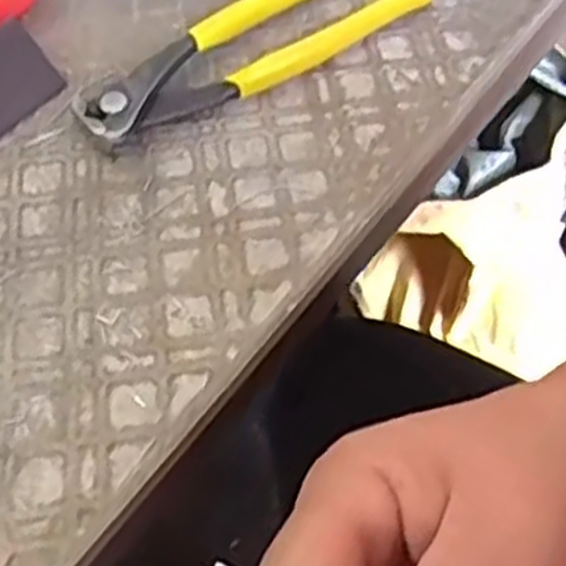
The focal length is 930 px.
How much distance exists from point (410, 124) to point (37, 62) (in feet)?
0.515

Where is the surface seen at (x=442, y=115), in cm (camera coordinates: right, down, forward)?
(6.6, -6.9, 37.5)

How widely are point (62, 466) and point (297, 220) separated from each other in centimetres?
12.0

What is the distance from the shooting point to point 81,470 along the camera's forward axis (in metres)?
0.297

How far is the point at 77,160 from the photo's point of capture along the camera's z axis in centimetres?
36.8

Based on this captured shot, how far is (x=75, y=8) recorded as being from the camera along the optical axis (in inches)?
16.57

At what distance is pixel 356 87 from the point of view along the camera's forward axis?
386mm

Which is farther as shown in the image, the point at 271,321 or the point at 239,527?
the point at 239,527

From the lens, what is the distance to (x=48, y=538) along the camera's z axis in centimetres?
28.6

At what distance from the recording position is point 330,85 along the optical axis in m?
0.386

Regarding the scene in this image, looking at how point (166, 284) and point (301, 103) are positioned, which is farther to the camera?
point (301, 103)

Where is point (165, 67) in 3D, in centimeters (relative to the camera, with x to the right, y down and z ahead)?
(-4.9, -9.0, 38.3)

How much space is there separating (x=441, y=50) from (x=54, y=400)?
21.8 centimetres

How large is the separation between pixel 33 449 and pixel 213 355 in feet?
0.208

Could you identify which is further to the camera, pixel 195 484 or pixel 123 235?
pixel 195 484

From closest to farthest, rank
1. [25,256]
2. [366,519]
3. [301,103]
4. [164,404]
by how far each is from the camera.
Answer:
[366,519]
[164,404]
[25,256]
[301,103]

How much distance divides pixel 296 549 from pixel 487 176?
1.771 ft

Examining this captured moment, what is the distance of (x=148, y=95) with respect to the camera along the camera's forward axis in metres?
0.383

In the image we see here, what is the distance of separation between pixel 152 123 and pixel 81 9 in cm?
8.4

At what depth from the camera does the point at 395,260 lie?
895 millimetres

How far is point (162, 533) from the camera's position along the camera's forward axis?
1.052 meters

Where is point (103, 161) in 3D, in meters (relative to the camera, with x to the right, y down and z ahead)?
(-0.071, -0.048, 0.367)

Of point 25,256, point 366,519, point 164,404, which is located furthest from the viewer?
point 25,256
